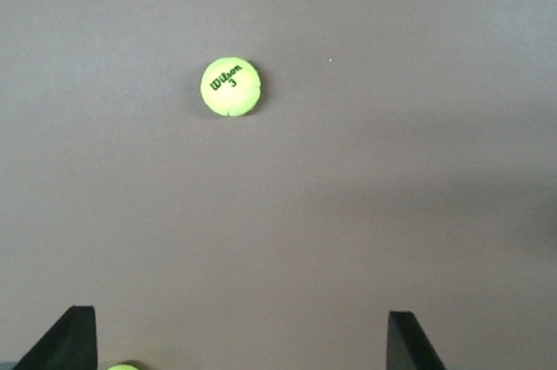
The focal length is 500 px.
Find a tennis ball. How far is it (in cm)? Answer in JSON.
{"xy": [231, 82], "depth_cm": 55.1}
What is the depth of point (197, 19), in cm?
60.1
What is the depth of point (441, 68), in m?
0.600
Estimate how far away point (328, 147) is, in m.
0.618
